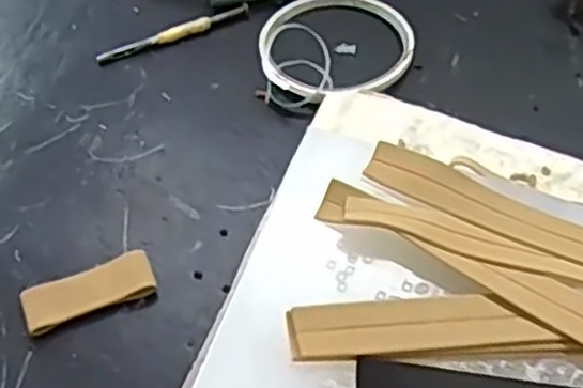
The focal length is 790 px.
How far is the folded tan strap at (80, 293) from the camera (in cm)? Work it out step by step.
Edge pixels: (22, 314), (152, 268)
True span across the line of sight: about 6.3 cm
Span in the image = sqrt((152 - 22)^2 + (314 - 268)^2) = 138 px
Distance from the camera = focal length * true span / span in the image = 790 * 6.3 / 138 = 36.1 cm
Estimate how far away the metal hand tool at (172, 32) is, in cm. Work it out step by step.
Edge pixels: (96, 63), (248, 8)
True span across the line of sight: about 9.6 cm
Span in the image = sqrt((248 - 96)^2 + (63 - 8)^2) = 162 px
Distance from the camera = focal length * true span / span in the image = 790 * 9.6 / 162 = 46.8 cm
